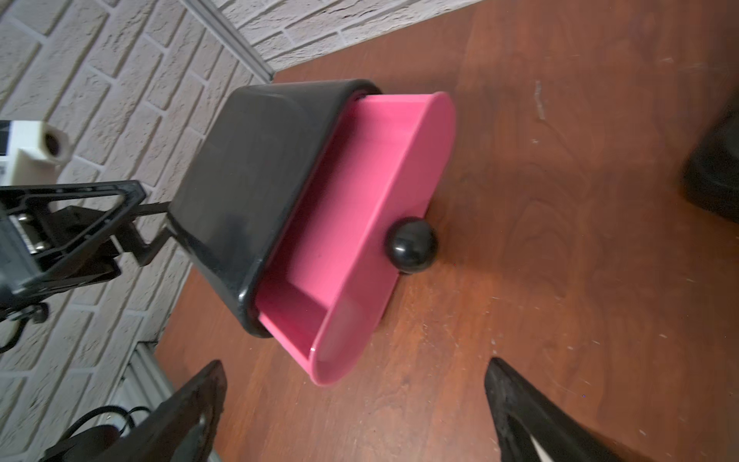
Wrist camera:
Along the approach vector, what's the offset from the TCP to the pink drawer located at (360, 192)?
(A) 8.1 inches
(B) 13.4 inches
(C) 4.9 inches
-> (C) 4.9 inches
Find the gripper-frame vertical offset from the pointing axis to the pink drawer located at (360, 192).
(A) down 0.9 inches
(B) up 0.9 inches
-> (B) up 0.9 inches
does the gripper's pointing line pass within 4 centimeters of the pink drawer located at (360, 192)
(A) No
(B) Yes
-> (B) Yes
